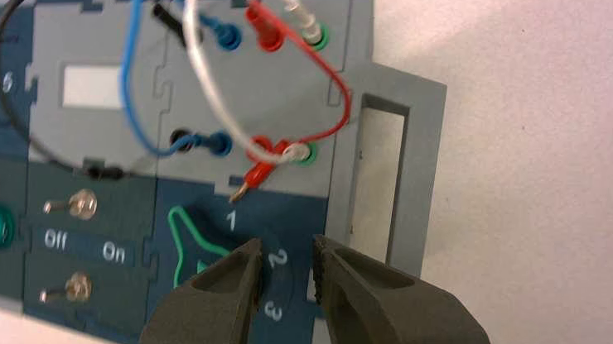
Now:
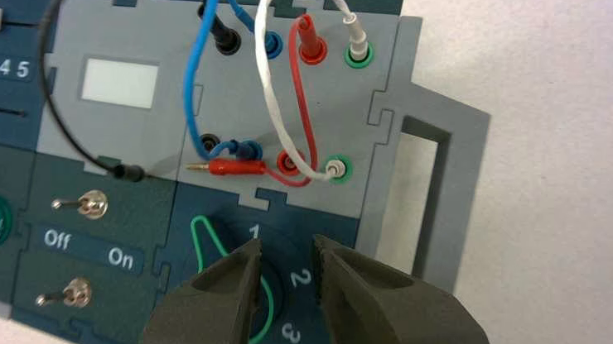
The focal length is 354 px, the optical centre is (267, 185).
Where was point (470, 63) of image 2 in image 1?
[442, 31]
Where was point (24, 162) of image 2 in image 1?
[19, 170]
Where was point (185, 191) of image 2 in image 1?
[164, 185]
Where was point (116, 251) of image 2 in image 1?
[109, 246]
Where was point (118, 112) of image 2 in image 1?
[96, 115]
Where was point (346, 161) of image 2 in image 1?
[310, 143]
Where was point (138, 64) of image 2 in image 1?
[111, 67]
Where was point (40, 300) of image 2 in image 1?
[43, 294]
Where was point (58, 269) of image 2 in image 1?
[59, 267]
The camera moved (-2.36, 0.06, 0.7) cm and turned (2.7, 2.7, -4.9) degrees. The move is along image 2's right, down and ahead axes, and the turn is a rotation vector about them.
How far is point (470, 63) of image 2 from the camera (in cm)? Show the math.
Same point in image 1: (442, 31)
Lens distortion: small
Corrected for the turn = (442, 31) rotated by (-2.7, -2.7, 4.9) degrees = (430, 68)
Shift in x = 430 - 470 = -40 px
Pixels from centre = 430 - 267 = 163 px
Depth = (focal length * move right - pixels from centre * move ahead) / shift = (354 * (-2.36) - 163 * 0.7) / (-40) = (-835.44 - 114.1) / (-40) = -949.54 / (-40) = 23.7 cm
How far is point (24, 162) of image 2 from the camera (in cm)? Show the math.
Same point in image 1: (19, 170)
Lens distortion: small
Corrected for the turn = (19, 170) rotated by (-2.7, -2.7, 4.9) degrees = (-5, 164)
Shift in x = -5 - 24 = -29 px
Pixels from centre = -5 - 267 = -272 px
Depth = (focal length * move right - pixels from centre * move ahead) / shift = (354 * (-2.36) - (-272) * 0.7) / (-29) = (-835.44 - (-190.4)) / (-29) = -645.04 / (-29) = 22.2 cm
